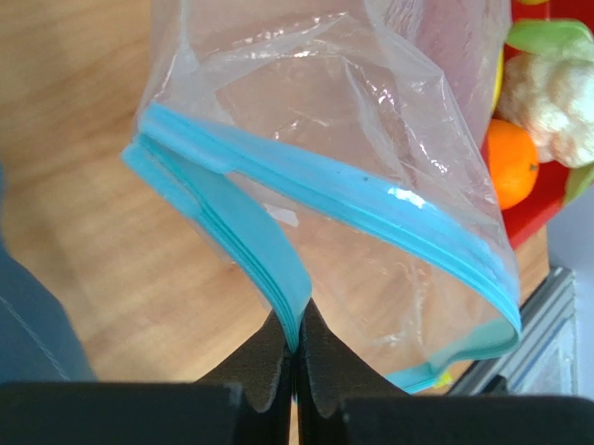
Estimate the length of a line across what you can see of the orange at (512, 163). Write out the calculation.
Actual span ≈ 6.4 cm
Endpoints: (512, 124), (514, 205)
Apparent span = √((514 - 512)² + (205 - 124)²) = 81 px
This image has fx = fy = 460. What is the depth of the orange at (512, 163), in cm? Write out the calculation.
Distance = focal length · actual span / apparent span = 460 · 6.4 / 81 = 36.3 cm
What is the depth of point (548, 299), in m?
0.62
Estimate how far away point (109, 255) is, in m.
0.24
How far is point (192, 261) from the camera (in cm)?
26.9
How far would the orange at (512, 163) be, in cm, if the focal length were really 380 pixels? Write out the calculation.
Distance = focal length · actual span / apparent span = 380 · 6.4 / 81 = 30.0 cm
